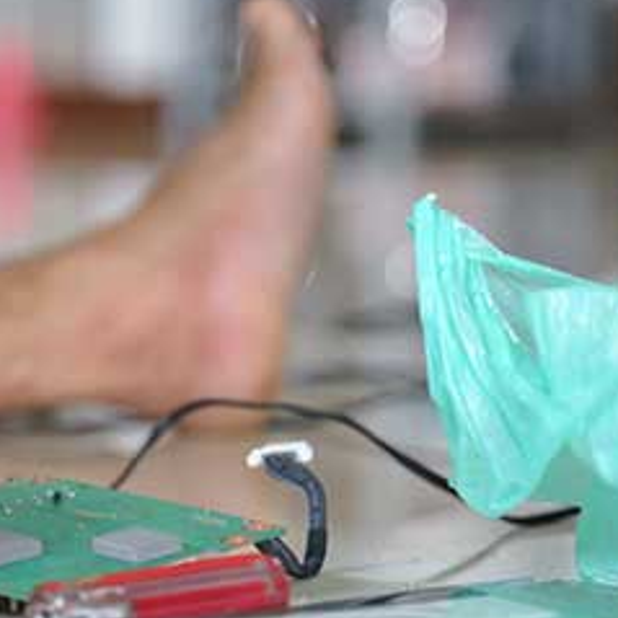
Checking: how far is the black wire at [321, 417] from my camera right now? 176.3 centimeters
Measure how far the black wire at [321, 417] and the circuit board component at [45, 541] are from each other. 41.5 centimeters
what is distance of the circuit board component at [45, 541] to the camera 136.7 centimeters
